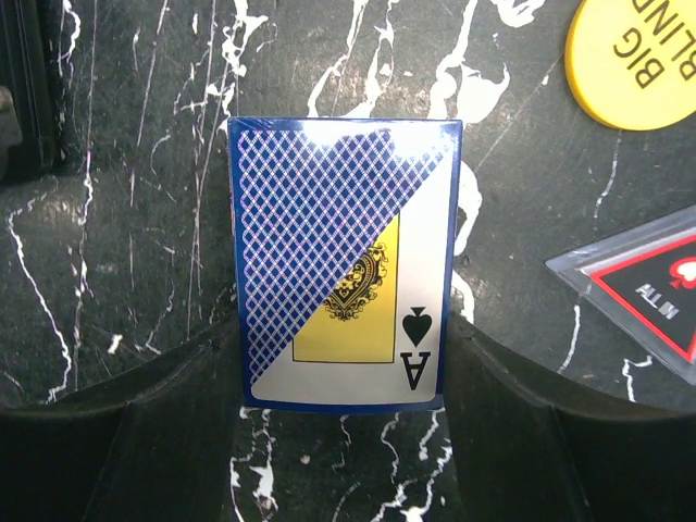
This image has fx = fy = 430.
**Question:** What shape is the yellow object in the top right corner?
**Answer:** Round, like a disc

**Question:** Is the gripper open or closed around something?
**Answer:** Closed around something

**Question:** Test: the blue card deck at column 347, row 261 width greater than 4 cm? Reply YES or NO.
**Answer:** YES

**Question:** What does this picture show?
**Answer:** A gripper with dark fingers is at a blue, white and yellow pack of playing cards over a black marbled surface, with a yellow disc and a red-edged black item nearby.

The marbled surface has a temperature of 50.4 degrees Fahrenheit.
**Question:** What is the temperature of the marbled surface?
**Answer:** The marbled surface is at 50.4 degrees Fahrenheit.

